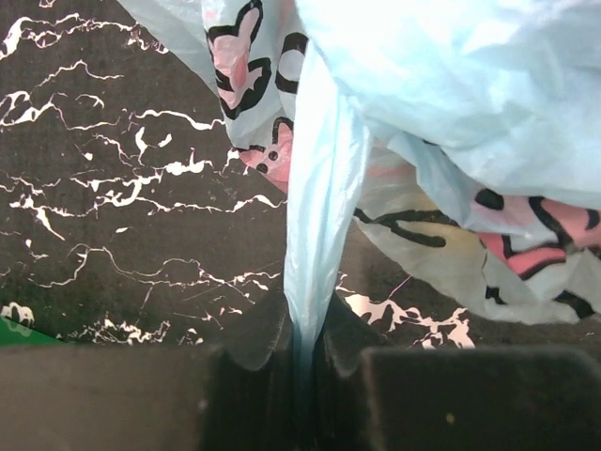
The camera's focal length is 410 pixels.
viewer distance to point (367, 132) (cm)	9.1
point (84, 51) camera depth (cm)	28.9
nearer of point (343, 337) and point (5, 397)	point (5, 397)
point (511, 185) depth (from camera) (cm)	7.8
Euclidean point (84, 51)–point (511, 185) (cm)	30.9
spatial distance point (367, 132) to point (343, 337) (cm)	4.5
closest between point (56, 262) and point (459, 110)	point (459, 110)
